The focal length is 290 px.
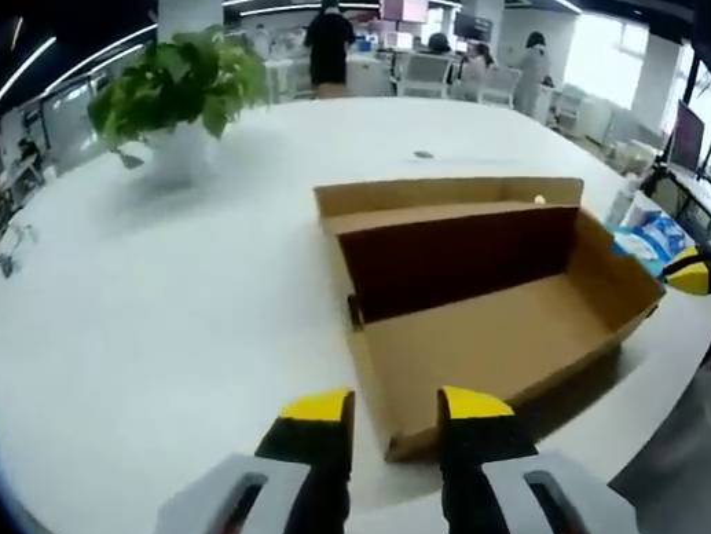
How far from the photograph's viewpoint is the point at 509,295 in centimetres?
28.2

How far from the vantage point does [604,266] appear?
0.238 m

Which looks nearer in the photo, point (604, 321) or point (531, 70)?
point (604, 321)

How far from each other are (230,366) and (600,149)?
16.949 ft

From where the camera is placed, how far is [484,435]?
72 millimetres

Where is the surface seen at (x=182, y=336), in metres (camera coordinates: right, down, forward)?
(-0.179, 0.070, 0.253)

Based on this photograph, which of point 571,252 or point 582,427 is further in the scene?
point 571,252

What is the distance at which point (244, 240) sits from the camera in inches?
14.07

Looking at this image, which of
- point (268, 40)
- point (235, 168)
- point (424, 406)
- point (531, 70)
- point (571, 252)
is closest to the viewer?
point (424, 406)

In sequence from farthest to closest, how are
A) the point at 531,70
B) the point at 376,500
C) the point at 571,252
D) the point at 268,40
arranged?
the point at 268,40 > the point at 531,70 > the point at 571,252 > the point at 376,500

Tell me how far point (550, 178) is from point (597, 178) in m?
0.458

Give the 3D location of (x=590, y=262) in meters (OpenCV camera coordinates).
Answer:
(0.273, -0.004, 0.258)

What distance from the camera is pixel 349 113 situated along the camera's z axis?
2.542 feet

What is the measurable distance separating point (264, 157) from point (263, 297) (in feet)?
1.216

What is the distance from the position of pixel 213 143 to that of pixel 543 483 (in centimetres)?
64.1

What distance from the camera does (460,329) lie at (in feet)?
0.837

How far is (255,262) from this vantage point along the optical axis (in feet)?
1.075

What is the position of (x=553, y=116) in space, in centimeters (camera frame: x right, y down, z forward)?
(293.7, -233.4, 321.6)

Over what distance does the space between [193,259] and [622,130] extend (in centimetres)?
515.3

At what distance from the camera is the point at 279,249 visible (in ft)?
1.124

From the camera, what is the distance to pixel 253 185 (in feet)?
1.513

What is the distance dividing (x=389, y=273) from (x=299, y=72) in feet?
10.010

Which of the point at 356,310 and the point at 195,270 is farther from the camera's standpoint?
the point at 195,270
